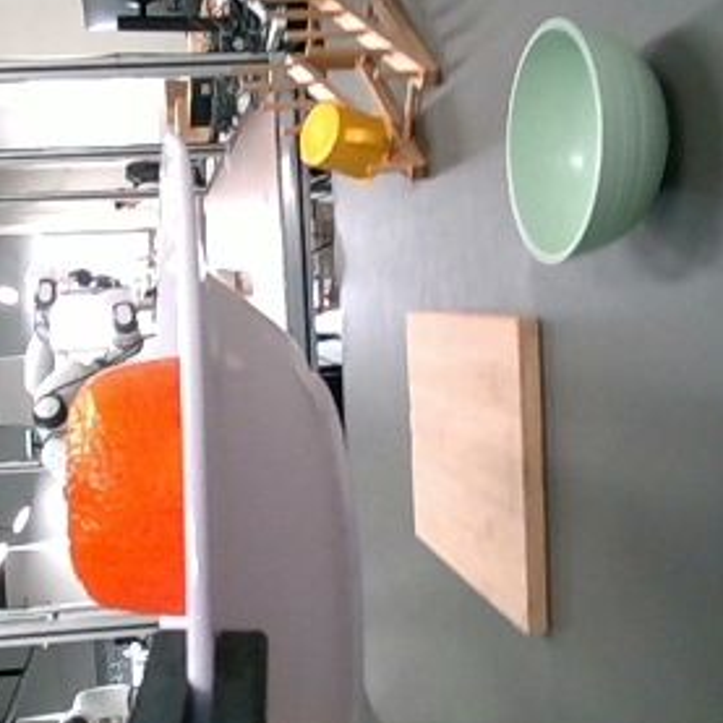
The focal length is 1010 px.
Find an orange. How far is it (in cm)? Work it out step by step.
Pixel: (123, 421)
Edge pixels: (121, 367), (128, 610)
Size in the image = sqrt((128 - 121)^2 + (610 - 367)^2) = 243 px
True size: about 5.5 cm
Distance from the camera = focal length * true size / size in the image = 1010 * 5.5 / 243 = 22.9 cm
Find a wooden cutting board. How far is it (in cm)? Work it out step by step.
Pixel: (476, 364)
Edge pixels: (473, 315), (481, 594)
Size in the image = sqrt((481 - 473)^2 + (594 - 315)^2) = 279 px
True size: about 23.9 cm
Distance from the camera = focal length * true size / size in the image = 1010 * 23.9 / 279 = 86.5 cm
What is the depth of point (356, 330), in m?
1.394
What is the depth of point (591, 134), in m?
0.599
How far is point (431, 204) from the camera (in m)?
1.006
